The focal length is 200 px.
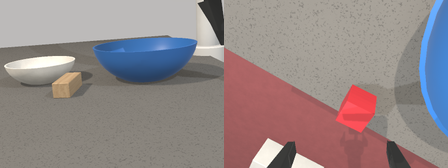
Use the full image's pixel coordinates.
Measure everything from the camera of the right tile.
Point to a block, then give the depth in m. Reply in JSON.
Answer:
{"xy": [357, 108], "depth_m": 0.176}

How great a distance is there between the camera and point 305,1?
0.163 metres

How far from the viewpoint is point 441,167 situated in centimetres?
22.8

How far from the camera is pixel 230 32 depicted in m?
0.198

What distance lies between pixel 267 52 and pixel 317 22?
0.064 metres

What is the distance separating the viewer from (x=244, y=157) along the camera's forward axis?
5.870 feet

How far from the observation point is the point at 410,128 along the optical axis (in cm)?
20.8

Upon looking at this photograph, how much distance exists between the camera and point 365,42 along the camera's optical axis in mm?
169

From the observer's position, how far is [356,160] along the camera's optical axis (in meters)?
1.458

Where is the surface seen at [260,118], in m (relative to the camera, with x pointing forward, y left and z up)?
(1.454, 0.535, -0.241)

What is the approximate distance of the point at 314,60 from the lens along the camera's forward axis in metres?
0.192

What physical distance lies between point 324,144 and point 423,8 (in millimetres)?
1402

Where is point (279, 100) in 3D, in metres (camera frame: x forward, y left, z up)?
(1.311, 0.361, -0.102)
